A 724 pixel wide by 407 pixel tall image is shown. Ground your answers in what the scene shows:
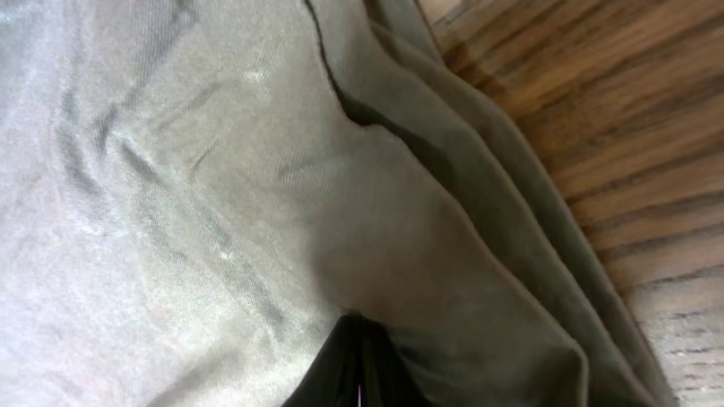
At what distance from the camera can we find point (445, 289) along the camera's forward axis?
0.08 meters

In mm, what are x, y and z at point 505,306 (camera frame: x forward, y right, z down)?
(77, 31, 22)

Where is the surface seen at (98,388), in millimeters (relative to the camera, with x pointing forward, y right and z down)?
(168, -120, 86)

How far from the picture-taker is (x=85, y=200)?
11.8cm

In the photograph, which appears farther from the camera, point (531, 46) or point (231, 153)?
point (231, 153)

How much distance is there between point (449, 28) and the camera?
0.212 feet

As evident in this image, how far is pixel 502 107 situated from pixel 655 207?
0.03 metres

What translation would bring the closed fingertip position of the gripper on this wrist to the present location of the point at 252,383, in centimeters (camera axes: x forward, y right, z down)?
(2.8, -3.5, 2.6)

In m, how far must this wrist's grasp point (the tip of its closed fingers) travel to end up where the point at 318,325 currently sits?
0.01

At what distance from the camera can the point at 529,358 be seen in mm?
79

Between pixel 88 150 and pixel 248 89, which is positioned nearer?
pixel 248 89

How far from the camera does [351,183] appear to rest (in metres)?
0.08

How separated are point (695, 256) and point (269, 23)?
0.09 m

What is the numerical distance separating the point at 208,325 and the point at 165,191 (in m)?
0.04

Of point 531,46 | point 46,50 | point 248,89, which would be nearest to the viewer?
point 531,46

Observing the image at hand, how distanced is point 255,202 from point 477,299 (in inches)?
2.23

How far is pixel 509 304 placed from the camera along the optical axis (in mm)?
76

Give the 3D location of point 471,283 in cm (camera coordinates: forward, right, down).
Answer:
(7.8, 2.4, 1.7)

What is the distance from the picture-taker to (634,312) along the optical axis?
0.07 meters

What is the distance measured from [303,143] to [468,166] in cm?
3.5

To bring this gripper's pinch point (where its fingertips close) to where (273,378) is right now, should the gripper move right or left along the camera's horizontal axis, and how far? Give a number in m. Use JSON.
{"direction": "left", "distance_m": 0.027}

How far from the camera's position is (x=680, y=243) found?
0.06m

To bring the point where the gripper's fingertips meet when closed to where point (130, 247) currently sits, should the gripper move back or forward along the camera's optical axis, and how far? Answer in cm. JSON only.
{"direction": "forward", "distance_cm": 2.4}

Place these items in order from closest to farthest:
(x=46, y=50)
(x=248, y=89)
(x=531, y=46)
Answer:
(x=531, y=46) → (x=248, y=89) → (x=46, y=50)

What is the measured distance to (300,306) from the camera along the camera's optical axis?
9.8 cm

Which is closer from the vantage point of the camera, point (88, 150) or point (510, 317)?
point (510, 317)

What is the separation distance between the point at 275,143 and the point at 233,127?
12 millimetres
